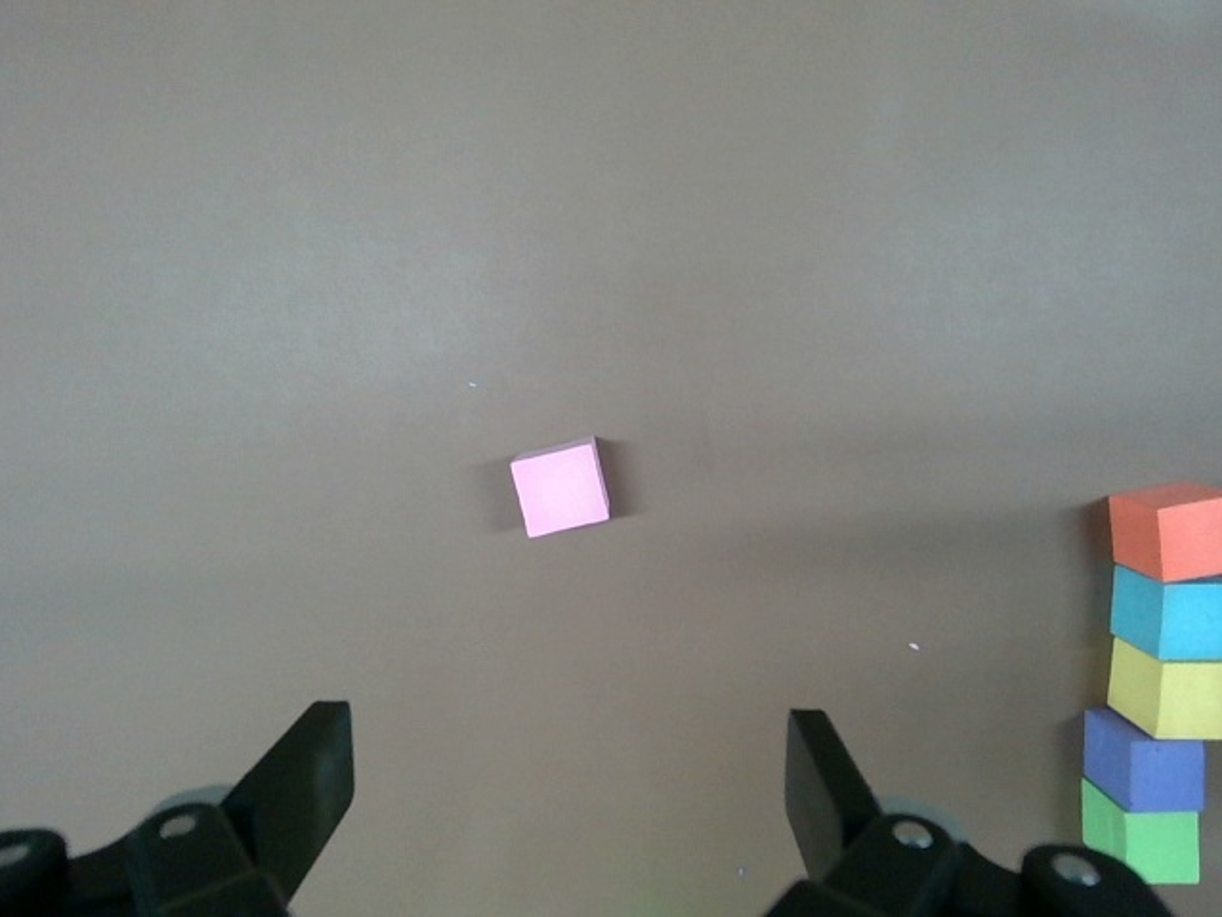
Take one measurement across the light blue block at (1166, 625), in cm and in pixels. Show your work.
Real span ≈ 6.1 cm
Edge pixels: (1166, 583), (1166, 660)
Span in pixels = 660 - 583 = 77 px
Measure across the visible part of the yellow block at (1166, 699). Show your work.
Real span ≈ 6.2 cm
Edge pixels: (1162, 738), (1170, 662)
Span in pixels = sqrt((1170 - 1162)^2 + (738 - 662)^2) = 76 px
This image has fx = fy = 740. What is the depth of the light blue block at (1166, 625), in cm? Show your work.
Depth = focal length * real span / span in pixels = 740 * 6.1 / 77 = 58.6 cm
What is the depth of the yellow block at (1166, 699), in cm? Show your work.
Depth = focal length * real span / span in pixels = 740 * 6.2 / 76 = 60.4 cm
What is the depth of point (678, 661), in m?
0.639
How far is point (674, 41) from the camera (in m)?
0.567
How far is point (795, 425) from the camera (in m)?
0.609
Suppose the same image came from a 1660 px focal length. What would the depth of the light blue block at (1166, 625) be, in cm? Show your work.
Depth = focal length * real span / span in pixels = 1660 * 6.1 / 77 = 131.5 cm
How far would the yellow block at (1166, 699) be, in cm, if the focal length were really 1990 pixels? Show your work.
Depth = focal length * real span / span in pixels = 1990 * 6.2 / 76 = 162.3 cm
